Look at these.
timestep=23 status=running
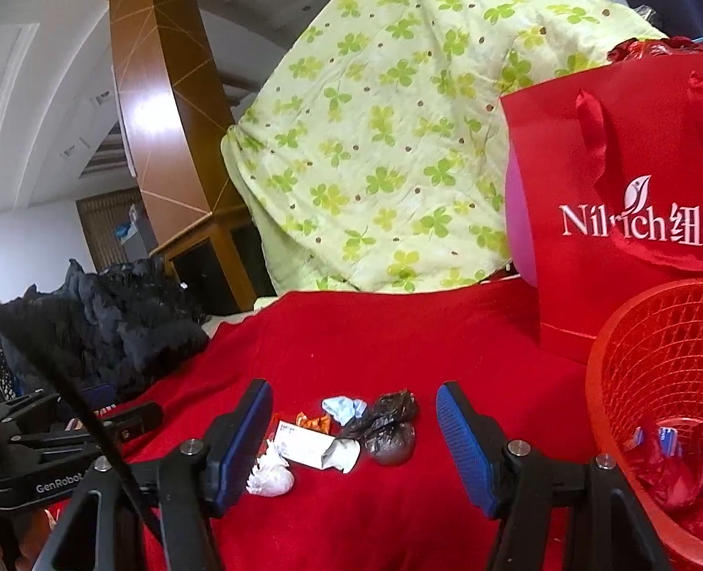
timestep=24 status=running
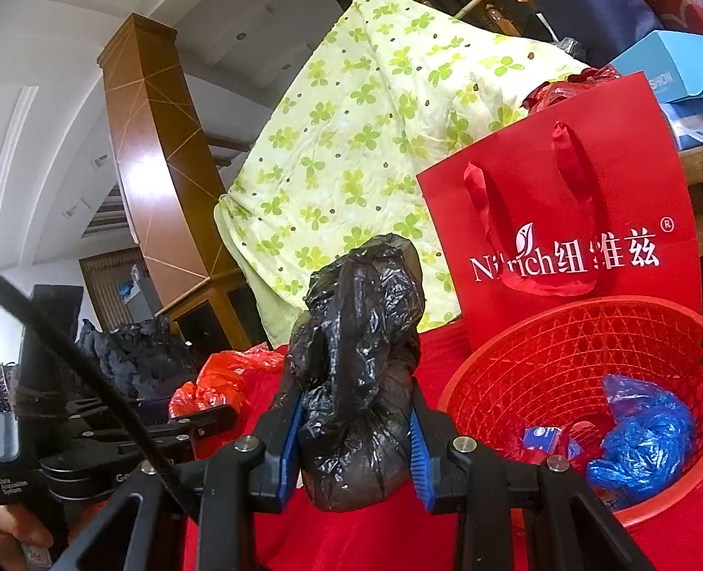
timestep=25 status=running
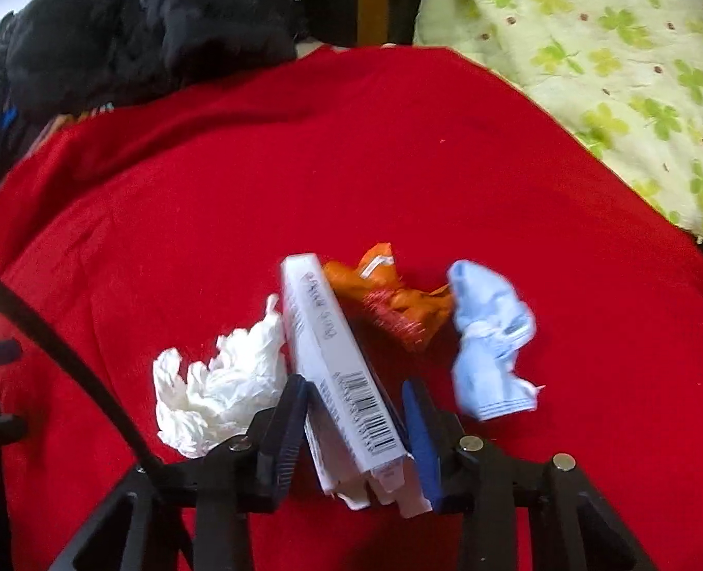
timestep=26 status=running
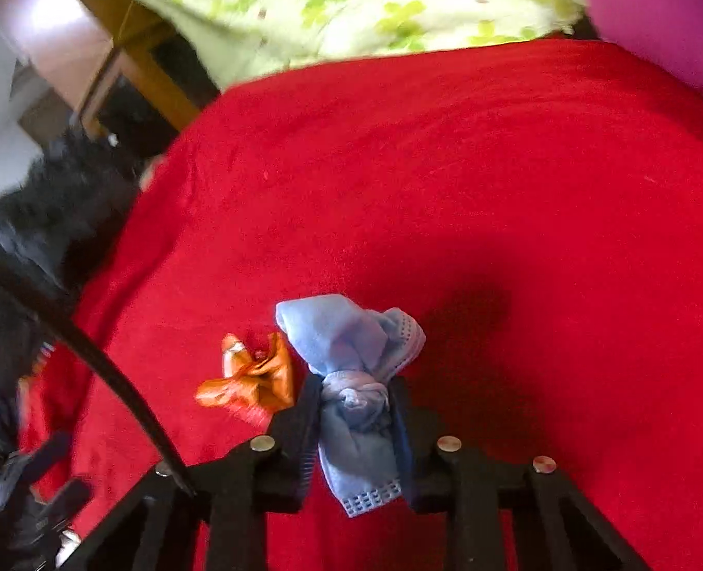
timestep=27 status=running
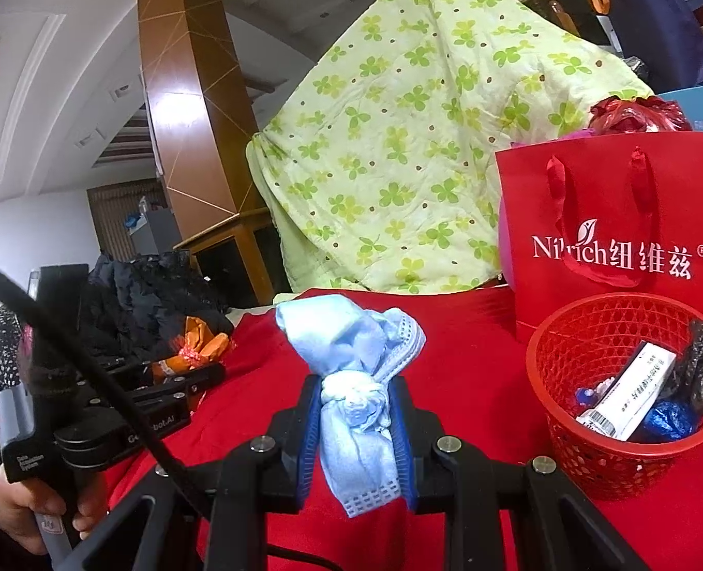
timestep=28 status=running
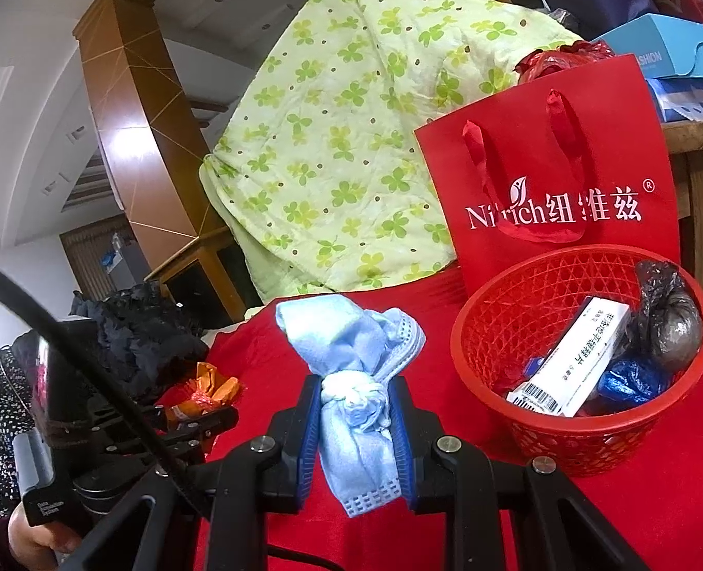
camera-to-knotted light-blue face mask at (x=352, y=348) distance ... 12.1 centimeters
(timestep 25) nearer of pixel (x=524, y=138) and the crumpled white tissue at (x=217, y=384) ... The crumpled white tissue at (x=217, y=384)
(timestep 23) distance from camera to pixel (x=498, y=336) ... 45.8 centimeters
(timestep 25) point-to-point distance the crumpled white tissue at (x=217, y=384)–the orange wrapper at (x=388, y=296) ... 8.2 centimeters
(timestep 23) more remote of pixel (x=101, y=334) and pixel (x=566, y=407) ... Pixel (x=101, y=334)
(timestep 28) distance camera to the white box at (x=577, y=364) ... 18.0 centimeters
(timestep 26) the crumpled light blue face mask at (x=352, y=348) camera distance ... 12.1 centimeters
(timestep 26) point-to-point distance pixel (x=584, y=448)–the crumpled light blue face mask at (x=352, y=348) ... 9.9 centimeters
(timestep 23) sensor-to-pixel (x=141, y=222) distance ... 350.2 centimeters
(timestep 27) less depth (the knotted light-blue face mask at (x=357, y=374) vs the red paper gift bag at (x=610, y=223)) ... The knotted light-blue face mask
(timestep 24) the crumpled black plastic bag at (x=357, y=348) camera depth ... 9.7 centimeters
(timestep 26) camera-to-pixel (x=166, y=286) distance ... 34.1 centimeters
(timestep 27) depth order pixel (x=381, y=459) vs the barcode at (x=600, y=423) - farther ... The barcode at (x=600, y=423)
